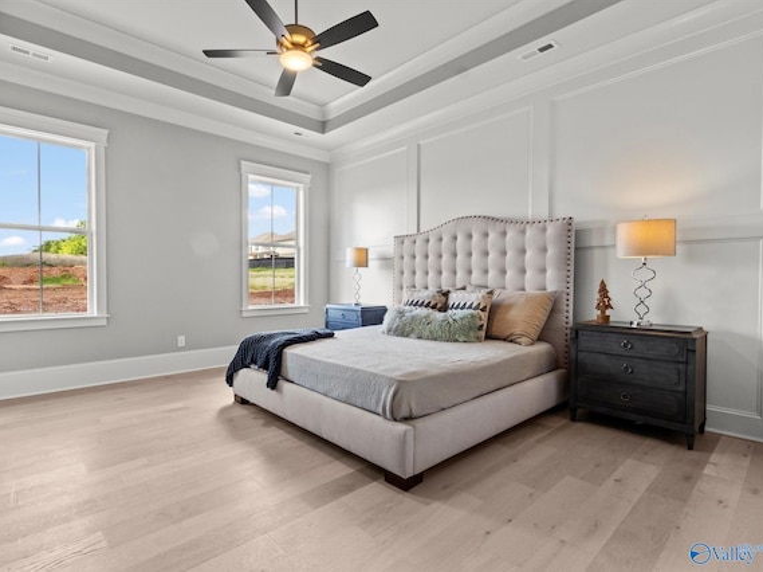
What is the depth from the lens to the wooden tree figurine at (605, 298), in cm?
303.5
